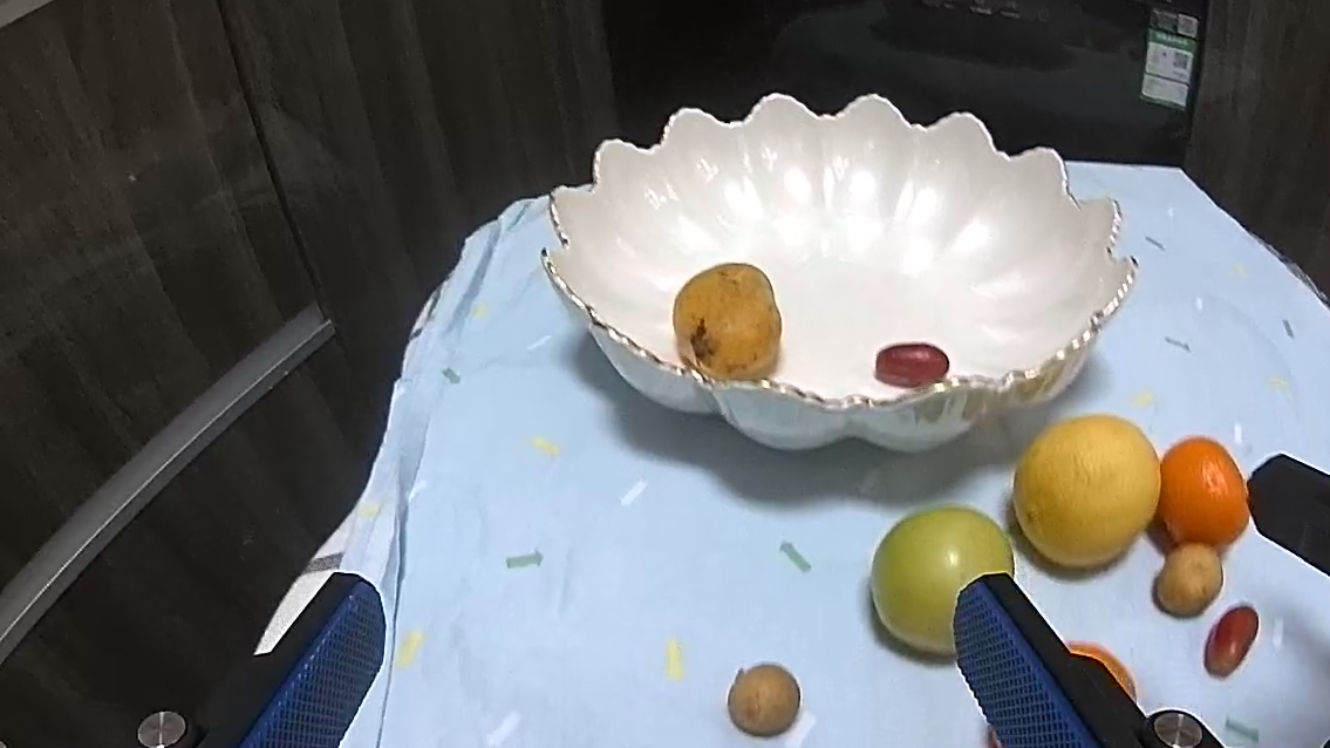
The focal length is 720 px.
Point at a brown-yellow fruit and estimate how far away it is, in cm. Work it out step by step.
Position in the image: (728, 321)
Edges: (673, 323), (782, 323)
Size in pixels = 782 - 673 = 109 px
Real size ~ 4.7 cm
Distance from the camera = focal length * real size / size in pixels = 720 * 4.7 / 109 = 31.0 cm
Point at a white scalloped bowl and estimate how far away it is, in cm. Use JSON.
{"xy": [912, 213], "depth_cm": 40.7}
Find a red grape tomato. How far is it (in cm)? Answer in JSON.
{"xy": [912, 362], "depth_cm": 30.1}
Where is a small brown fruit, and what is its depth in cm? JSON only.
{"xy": [763, 699], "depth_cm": 19.4}
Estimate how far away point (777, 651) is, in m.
0.23
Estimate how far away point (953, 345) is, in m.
0.33
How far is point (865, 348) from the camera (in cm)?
33.3
